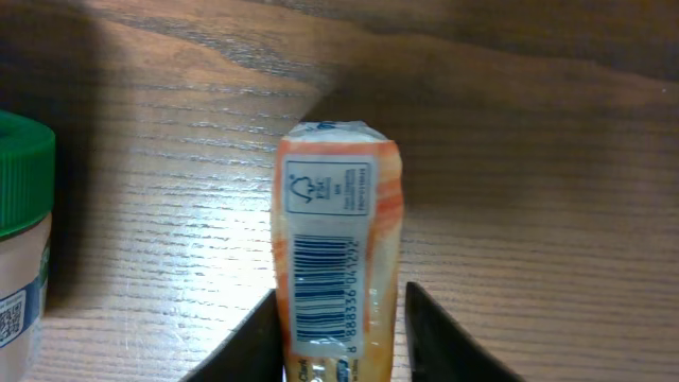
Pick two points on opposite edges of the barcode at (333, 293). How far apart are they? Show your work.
Physical size ≈ 1.4 cm
Endpoints: (294, 292), (357, 294)
Size in pixels = √((357 − 294)² + (294 − 292)²) = 63 px
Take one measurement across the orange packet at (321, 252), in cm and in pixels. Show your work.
Physical size ≈ 2.7 cm
Endpoints: (274, 252), (398, 252)
Size in pixels = 398 − 274 = 124 px
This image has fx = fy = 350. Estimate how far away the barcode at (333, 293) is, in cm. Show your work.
Depth = focal length × physical size / size in pixels = 350 × 1.4 / 63 = 7.8 cm
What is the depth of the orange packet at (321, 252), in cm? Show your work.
Depth = focal length × physical size / size in pixels = 350 × 2.7 / 124 = 7.6 cm
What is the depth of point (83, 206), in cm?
12.4
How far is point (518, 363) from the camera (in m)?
0.137
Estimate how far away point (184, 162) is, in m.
0.120
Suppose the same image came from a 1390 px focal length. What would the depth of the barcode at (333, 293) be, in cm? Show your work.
Depth = focal length × physical size / size in pixels = 1390 × 1.4 / 63 = 30.9 cm
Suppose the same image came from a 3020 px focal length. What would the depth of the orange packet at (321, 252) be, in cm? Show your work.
Depth = focal length × physical size / size in pixels = 3020 × 2.7 / 124 = 65.8 cm
